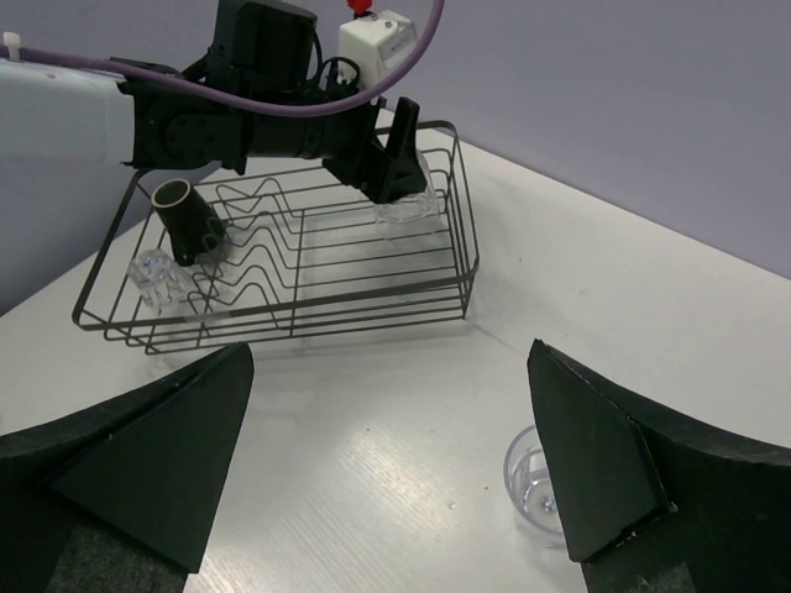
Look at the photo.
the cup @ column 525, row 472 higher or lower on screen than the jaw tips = lower
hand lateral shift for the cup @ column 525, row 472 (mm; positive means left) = -114
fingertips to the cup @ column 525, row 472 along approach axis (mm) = 77
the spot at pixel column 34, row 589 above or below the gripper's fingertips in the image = below
